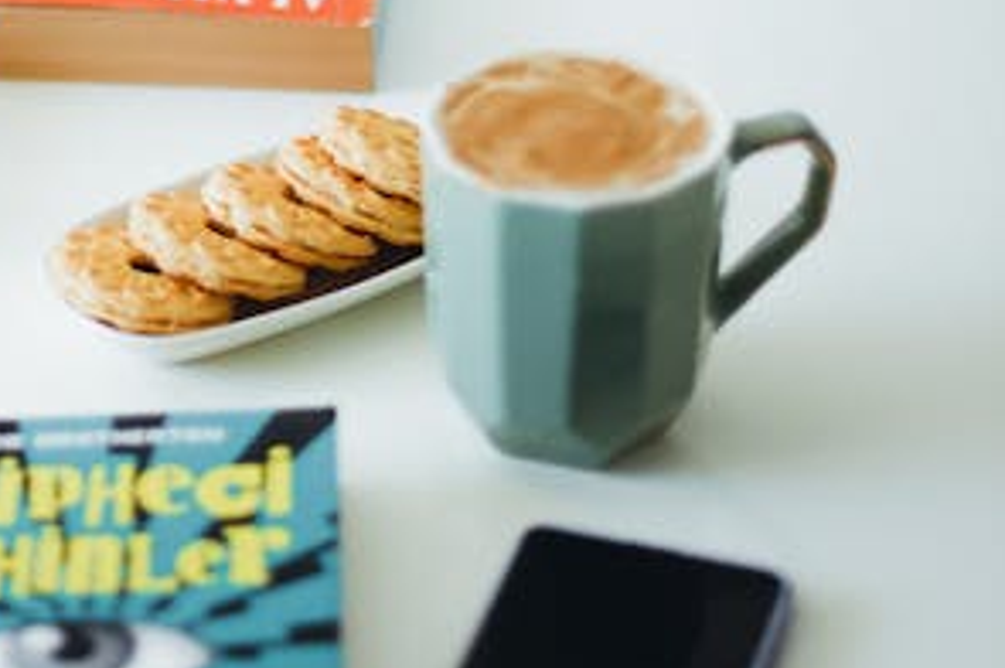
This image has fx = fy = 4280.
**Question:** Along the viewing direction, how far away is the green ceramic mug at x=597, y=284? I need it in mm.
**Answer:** 1167

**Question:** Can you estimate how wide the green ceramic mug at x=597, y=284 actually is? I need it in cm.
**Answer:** 12.1

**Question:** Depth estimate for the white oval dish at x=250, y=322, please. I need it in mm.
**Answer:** 1251

